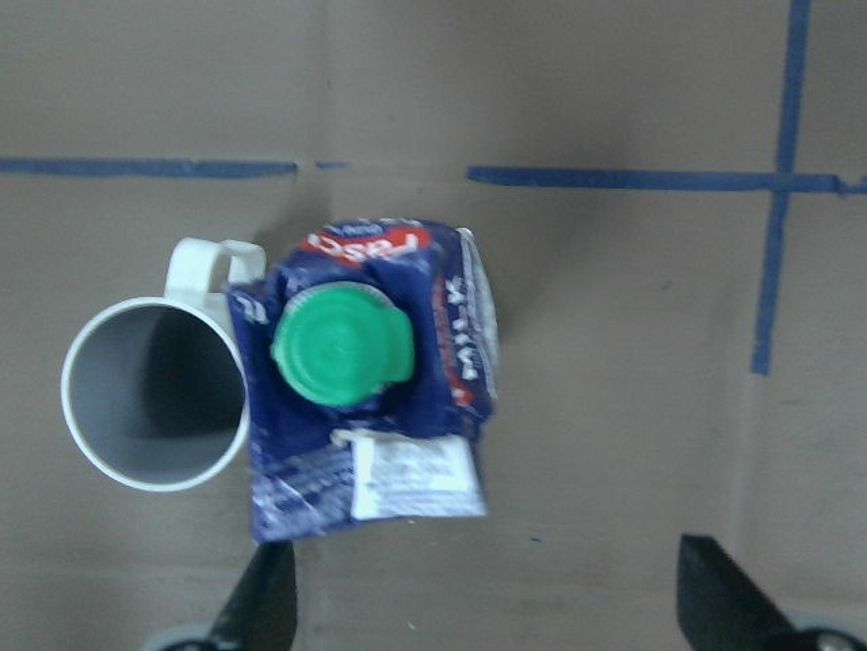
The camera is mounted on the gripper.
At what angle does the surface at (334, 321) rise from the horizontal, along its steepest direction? 16°
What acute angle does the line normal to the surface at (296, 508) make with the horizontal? 81°
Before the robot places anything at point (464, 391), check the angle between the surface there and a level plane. 55°
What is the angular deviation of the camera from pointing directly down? 8°
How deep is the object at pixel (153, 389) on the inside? 8.2 centimeters
